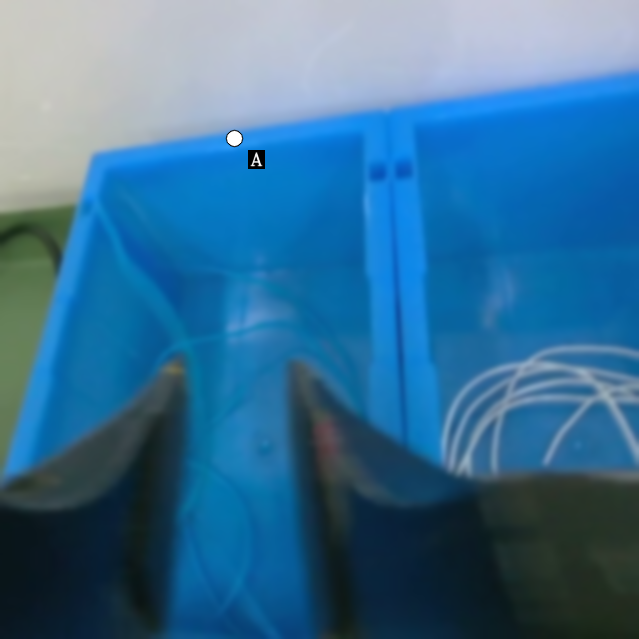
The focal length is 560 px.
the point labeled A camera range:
27 cm
